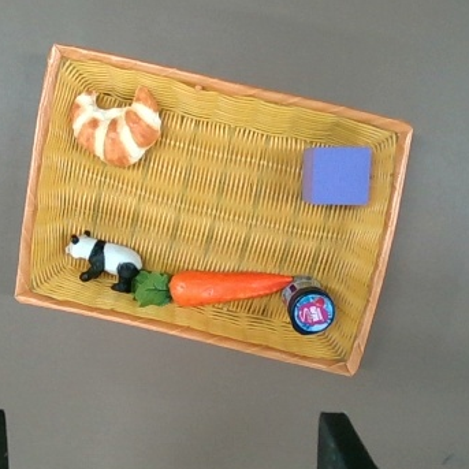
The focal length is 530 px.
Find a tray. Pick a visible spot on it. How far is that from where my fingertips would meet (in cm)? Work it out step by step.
Where the fingertips would meet: pixel (162, 444), depth: about 16.4 cm
Tray: pixel (211, 200), depth: about 63.7 cm
Forward = object depth - fingertip depth = 63.7 - 16.4 = 47.3 cm
Right of the fingertips: about 2.9 cm
Down from the fingertips: about -11.4 cm
Distance = sqrt(forward^2 + right^2 + down^2) = sqrt(47.3^2 + 2.9^2 + (-11.4)^2) = 48.7 cm
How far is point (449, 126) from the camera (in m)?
0.623
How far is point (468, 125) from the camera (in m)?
0.622
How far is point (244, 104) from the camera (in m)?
0.580
